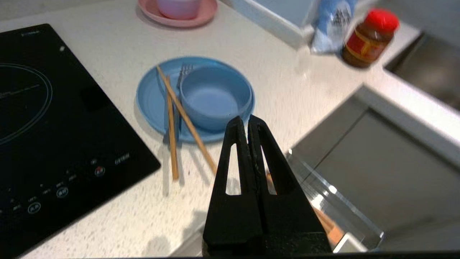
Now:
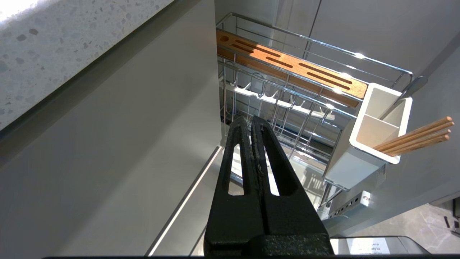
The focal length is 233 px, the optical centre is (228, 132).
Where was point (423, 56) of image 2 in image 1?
[404, 217]
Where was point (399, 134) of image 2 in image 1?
out of view
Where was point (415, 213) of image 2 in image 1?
out of view
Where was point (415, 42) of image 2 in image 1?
[399, 206]
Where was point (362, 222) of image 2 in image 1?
out of view
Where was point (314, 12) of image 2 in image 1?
[329, 152]
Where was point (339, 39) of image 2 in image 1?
[344, 176]
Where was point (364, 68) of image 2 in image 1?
[358, 204]
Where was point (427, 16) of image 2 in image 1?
[409, 194]
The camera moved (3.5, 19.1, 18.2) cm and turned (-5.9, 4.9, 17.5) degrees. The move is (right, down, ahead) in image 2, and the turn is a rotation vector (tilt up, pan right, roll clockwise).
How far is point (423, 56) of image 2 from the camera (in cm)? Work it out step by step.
Match in image 1: (404, 217)
Lens distortion: small
Corrected for the turn = (404, 217) rotated by (5.9, -4.9, -17.5) degrees = (384, 138)
Shift in y = 138 - 56 = 82 px
Pixels from centre = 138 - 132 = 6 px
Depth = (focal length × move down - pixels from centre × move ahead) / shift = (233 × 19.1 - 6 × 18.2) / 82 = (4450.3 - 109.2) / 82 = 4341.1 / 82 = 52.9 cm
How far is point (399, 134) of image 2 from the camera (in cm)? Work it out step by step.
Match in image 1: out of view, so can't triangulate
Depth by eye ≈ 37.3 cm
